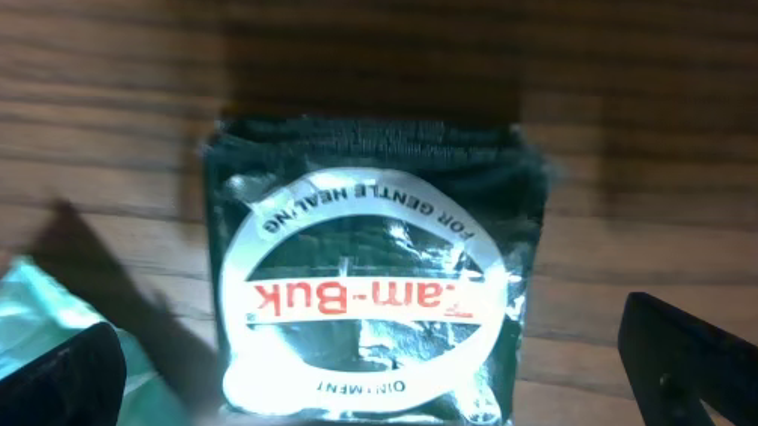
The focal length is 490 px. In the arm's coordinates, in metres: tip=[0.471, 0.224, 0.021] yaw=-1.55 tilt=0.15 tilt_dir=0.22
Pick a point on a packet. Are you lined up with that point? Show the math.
Packet: pixel (377, 214)
Where the gripper would land: (354, 337)
Gap right in the picture ≈ 0.005 m
Gap up in the picture ≈ 0.026 m
Picture right, in the arm's axes = (cos(yaw), sin(yaw)) = (cos(-1.55), sin(-1.55)) = (0.021, -1.000)
Picture up, in the arm's axes = (-sin(yaw), cos(yaw)) = (1.000, 0.021)
Move = gap right × picture right + gap up × picture up = 0.005 × (0.021, -1.000) + 0.026 × (1.000, 0.021) = (0.026, -0.004) m
Target = tip + move = (0.471, 0.224) + (0.026, -0.004) = (0.497, 0.220) m
Distance to move = √(0.026² + (-0.004)²) = 0.026 m
Lined up (within 0.02 m)? 0.026 ≥ 0.02, so no
